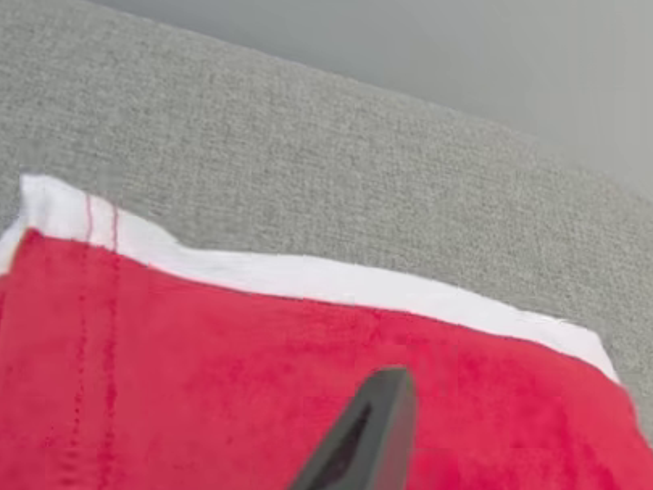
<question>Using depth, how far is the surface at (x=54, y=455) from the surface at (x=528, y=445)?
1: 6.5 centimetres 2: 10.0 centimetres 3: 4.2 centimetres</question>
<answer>2: 10.0 centimetres</answer>
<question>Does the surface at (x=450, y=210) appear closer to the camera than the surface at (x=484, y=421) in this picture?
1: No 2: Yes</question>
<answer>1: No</answer>
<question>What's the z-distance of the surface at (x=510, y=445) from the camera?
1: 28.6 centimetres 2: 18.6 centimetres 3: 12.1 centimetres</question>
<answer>2: 18.6 centimetres</answer>
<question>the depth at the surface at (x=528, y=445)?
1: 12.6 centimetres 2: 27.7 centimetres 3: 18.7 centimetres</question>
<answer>3: 18.7 centimetres</answer>
